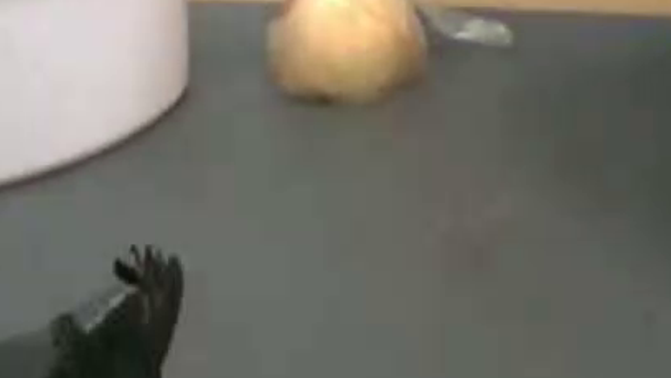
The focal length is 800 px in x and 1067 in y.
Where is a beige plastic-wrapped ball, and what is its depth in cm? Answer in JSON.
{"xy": [348, 42], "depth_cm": 44.9}
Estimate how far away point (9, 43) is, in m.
0.39
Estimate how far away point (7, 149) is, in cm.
41.2
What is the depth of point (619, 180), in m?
0.36
